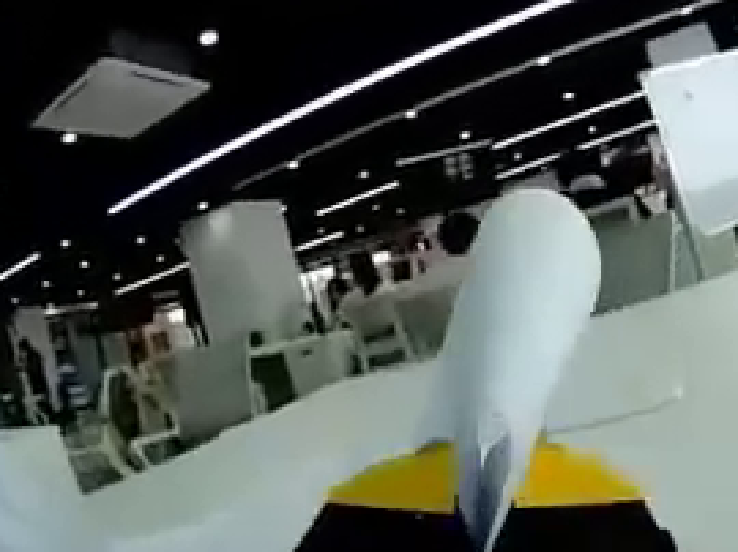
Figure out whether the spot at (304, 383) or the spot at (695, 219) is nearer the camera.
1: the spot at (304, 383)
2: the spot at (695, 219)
2
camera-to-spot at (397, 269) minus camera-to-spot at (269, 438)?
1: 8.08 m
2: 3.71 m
2
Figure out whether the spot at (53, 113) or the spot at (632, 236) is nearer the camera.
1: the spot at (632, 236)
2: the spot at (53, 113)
1
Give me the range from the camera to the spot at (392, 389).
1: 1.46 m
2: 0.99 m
2
